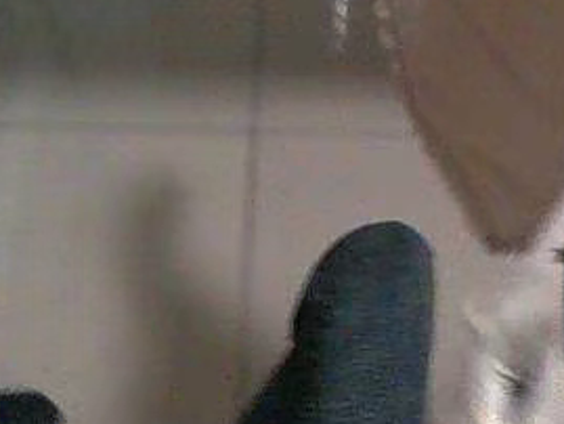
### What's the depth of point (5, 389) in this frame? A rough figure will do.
87 cm

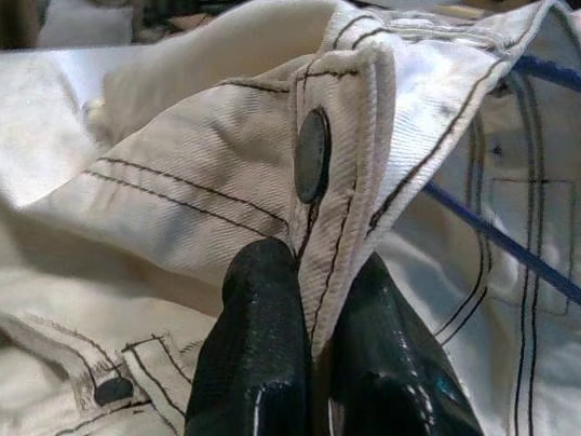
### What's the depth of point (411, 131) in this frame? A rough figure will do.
7 cm

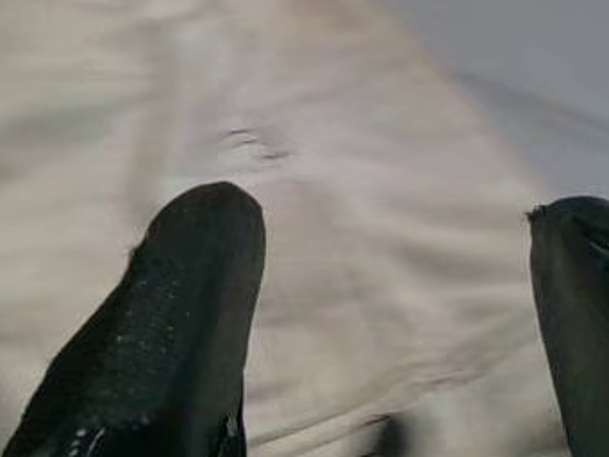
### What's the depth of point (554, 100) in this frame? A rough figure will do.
35 cm

